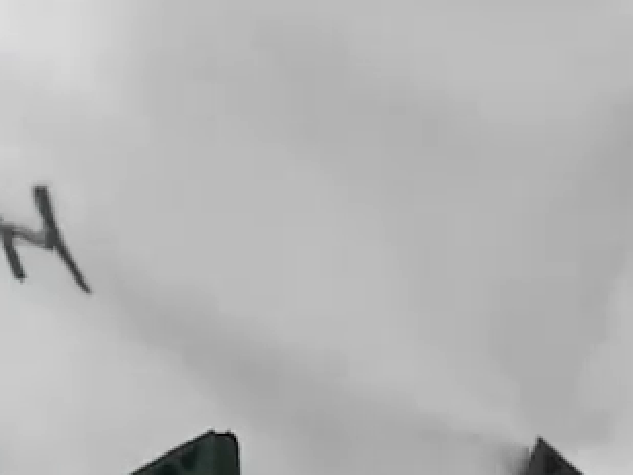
### distance from camera to the white shirt at pixel (304, 127)?
6.5 inches

### Is the surface at (89, 19) in excess of 3 inches from the lens?
yes

### What's the camera depth reading for the surface at (416, 385)?
6.8 inches

### So how far away from us is the surface at (425, 363) in this picture?
6.8 inches

